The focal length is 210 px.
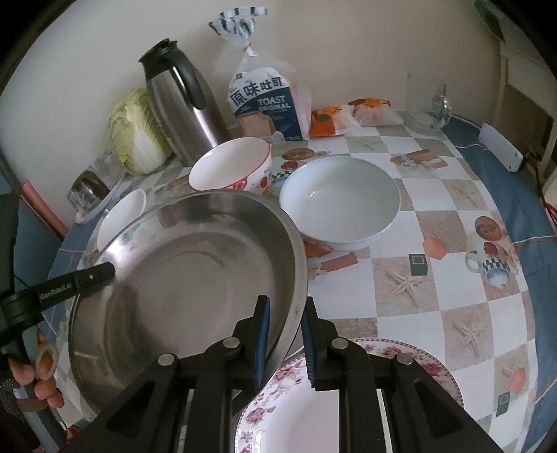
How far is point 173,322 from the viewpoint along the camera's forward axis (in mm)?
163

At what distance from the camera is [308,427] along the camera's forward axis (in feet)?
0.411

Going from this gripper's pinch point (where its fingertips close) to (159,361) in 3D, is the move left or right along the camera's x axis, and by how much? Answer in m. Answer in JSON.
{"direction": "left", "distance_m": 0.048}

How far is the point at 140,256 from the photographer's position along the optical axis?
0.684ft

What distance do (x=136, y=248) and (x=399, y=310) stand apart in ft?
0.936

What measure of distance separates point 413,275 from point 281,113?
0.306 m

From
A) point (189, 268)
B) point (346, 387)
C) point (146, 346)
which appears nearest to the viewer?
point (346, 387)

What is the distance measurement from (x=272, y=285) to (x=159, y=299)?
11.5 cm

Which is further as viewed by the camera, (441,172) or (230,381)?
(441,172)

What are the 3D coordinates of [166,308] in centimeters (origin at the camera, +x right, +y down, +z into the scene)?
(-10.7, 5.9, 17.2)

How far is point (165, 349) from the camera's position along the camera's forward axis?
14.7 cm

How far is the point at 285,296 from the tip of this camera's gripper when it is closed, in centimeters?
1.7

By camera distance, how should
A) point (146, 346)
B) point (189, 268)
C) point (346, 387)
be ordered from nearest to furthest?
point (346, 387)
point (146, 346)
point (189, 268)

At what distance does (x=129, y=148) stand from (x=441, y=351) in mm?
602

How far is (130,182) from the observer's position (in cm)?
45.1

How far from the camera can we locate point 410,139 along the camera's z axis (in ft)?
0.986

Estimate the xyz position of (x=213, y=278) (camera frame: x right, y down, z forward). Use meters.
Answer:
(-0.062, 0.029, 0.183)

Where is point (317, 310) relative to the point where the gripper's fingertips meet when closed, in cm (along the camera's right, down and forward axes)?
(3.1, 2.3, 5.9)

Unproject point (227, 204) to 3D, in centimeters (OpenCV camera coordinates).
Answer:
(-5.3, -4.0, 20.3)

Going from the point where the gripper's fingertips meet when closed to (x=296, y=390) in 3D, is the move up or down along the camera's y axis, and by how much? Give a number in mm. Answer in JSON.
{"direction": "down", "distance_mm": 79}

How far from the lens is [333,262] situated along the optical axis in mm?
210

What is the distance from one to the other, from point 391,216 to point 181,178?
0.381 m

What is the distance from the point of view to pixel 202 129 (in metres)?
0.348

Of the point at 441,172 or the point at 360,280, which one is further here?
the point at 441,172

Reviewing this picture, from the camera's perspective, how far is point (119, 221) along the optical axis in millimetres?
288

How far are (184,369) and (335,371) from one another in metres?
0.057

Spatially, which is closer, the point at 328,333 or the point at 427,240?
the point at 328,333
